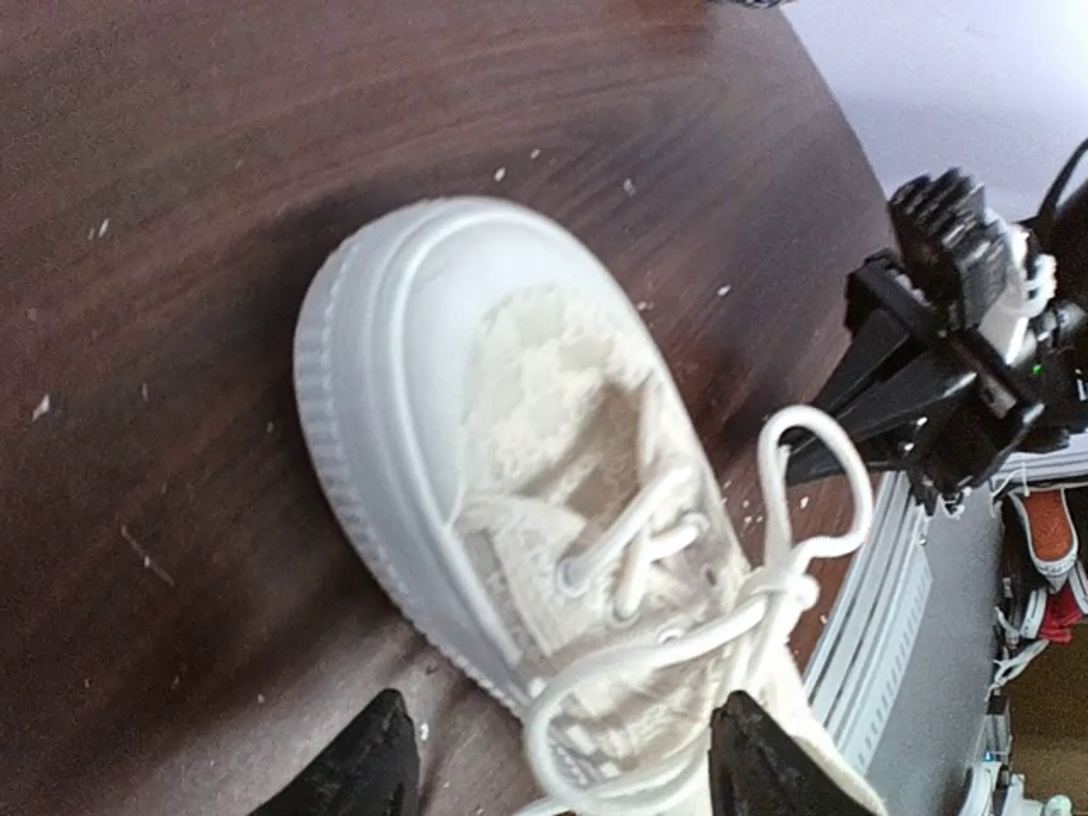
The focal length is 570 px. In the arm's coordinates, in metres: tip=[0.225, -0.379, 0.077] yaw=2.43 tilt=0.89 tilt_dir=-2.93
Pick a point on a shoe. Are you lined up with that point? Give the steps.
Shoe: at (507, 458)
Going straight down, the gripper lands at: (415, 663)
Gap right in the picture ≈ 0.001 m
Gap up in the picture ≈ 0.052 m
Picture right, in the arm's axes = (cos(yaw), sin(yaw)) = (cos(2.43), sin(2.43)) = (-0.757, 0.653)
Picture up, in the arm's axes = (-sin(yaw), cos(yaw)) = (-0.653, -0.757)
Move = gap right · picture right + gap up · picture up = 0.001 · (-0.757, 0.653) + 0.052 · (-0.653, -0.757) = (-0.035, -0.039) m
Goal = tip + move = (0.225, -0.379) + (-0.035, -0.039) = (0.190, -0.418) m
Distance to move = √((-0.035)² + (-0.039)²) = 0.052 m
Lined up (within 0.02 m)? 0.052 ≥ 0.02, so no
